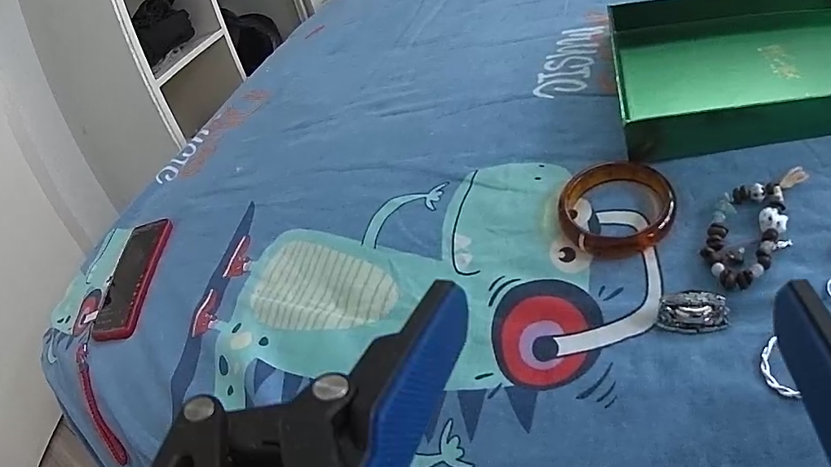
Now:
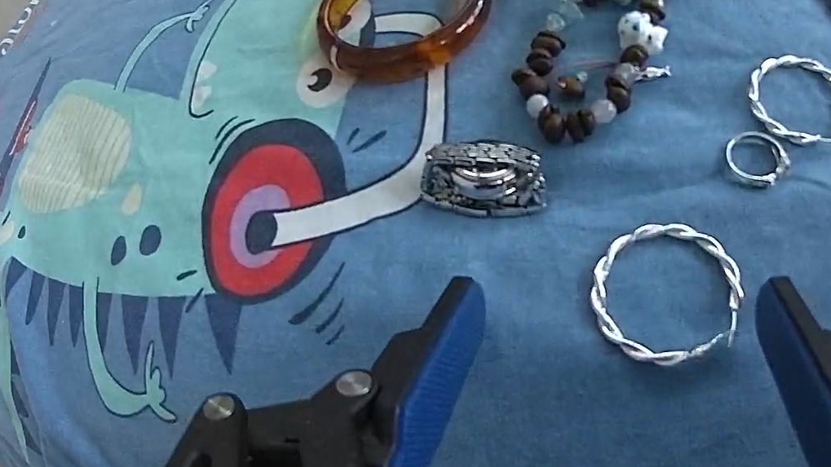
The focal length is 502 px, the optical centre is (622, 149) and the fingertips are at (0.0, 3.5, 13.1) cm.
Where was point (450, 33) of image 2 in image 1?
[655, 228]
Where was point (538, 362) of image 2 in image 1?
[735, 402]
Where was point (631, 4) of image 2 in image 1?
[764, 201]
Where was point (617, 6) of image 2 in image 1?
[755, 203]
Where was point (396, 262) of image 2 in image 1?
[646, 360]
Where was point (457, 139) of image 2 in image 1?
[672, 290]
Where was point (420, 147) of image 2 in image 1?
[648, 296]
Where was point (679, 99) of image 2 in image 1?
[798, 259]
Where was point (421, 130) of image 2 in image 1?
[646, 286]
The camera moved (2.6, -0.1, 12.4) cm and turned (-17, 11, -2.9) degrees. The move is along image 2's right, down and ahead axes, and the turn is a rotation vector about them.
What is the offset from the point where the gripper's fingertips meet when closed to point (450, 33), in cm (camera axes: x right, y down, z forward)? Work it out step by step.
Same point in image 1: (655, 228)
Lens distortion: too large to triangulate
Depth: about 17.4 cm
Right of the camera: about -6.3 cm
Down from the camera: about -4.3 cm
Offset = (right, down, depth) - fingertips = (-6.3, -4.3, 17.4) - (0.0, 3.5, 13.1) = (-6.3, -7.8, 4.3) cm
Would the fingertips close on that exact spot? no
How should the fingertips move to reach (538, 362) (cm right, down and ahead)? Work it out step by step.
Same point in image 1: (735, 402)
Lens distortion: too large to triangulate
Depth: about 11.9 cm
Right of the camera: about -2.1 cm
Down from the camera: about 5.4 cm
Offset = (right, down, depth) - fingertips = (-2.1, 5.4, 11.9) - (0.0, 3.5, 13.1) = (-2.1, 1.9, -1.2) cm
Would the fingertips close on that exact spot? maybe
